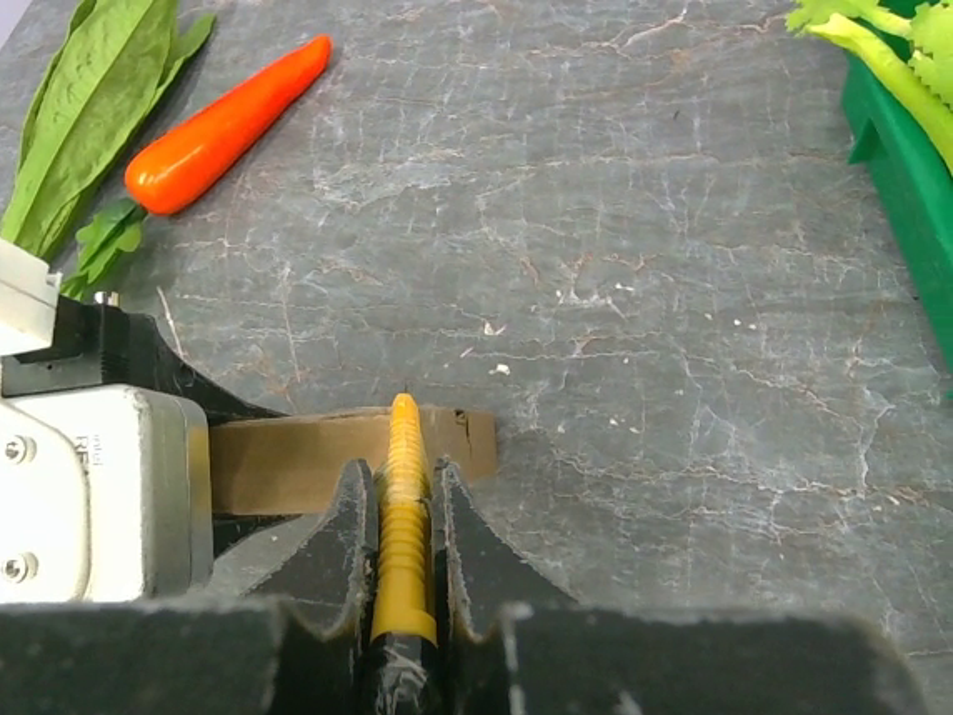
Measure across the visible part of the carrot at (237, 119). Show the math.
Actual span ≈ 17.4 cm
Opposite edges: (137, 200), (331, 45)
Apparent span = √((331 - 137)² + (200 - 45)²) = 248 px
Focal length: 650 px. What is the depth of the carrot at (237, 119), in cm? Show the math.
Depth = focal length · actual span / apparent span = 650 · 17.4 / 248 = 45.6 cm
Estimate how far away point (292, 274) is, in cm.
41.7
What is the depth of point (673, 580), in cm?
29.0
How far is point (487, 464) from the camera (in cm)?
31.5
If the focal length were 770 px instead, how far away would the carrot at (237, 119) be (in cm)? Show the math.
Depth = focal length · actual span / apparent span = 770 · 17.4 / 248 = 54.0 cm
